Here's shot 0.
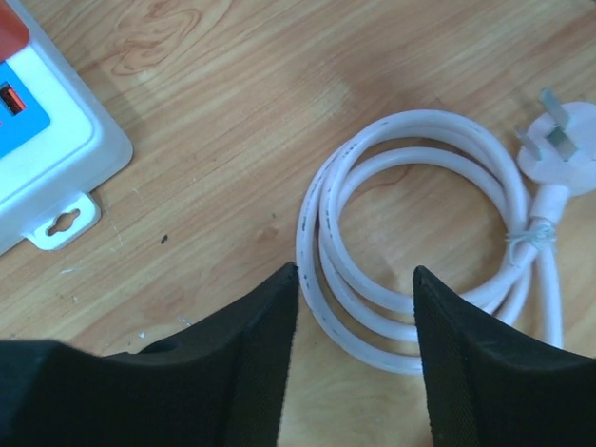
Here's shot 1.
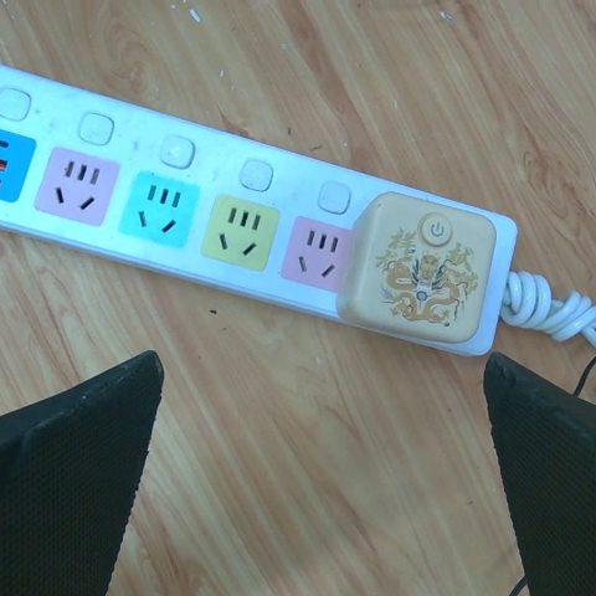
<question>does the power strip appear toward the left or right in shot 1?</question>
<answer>left</answer>
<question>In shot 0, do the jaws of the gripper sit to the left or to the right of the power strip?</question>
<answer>right</answer>
